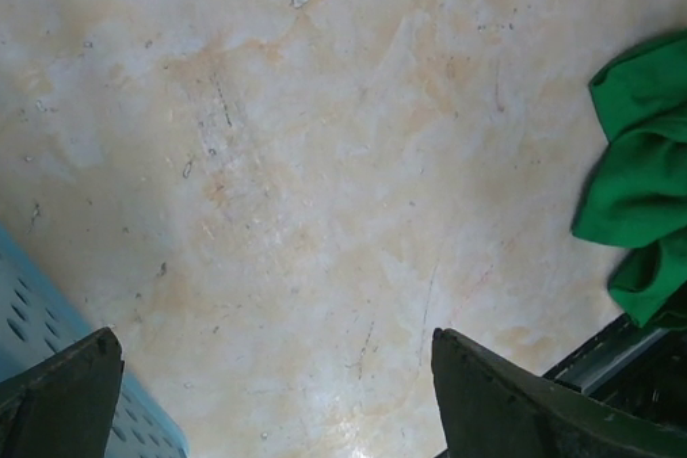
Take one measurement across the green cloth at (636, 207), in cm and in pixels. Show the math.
True size ≈ 17.7 cm
Edge pixels: (636, 48), (636, 321)
Size in the image = 321 - 48 = 273 px
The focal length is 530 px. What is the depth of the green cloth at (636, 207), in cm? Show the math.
Depth = focal length × true size / size in the image = 530 × 17.7 / 273 = 34.4 cm
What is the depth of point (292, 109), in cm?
23.0
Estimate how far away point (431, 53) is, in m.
0.25
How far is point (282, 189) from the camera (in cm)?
23.7
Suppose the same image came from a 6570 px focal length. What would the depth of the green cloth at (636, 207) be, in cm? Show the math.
Depth = focal length × true size / size in the image = 6570 × 17.7 / 273 = 426.0 cm
